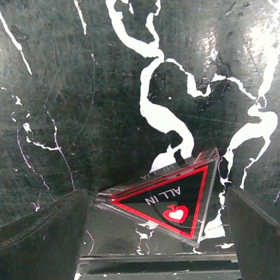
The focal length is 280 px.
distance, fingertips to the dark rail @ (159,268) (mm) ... 92
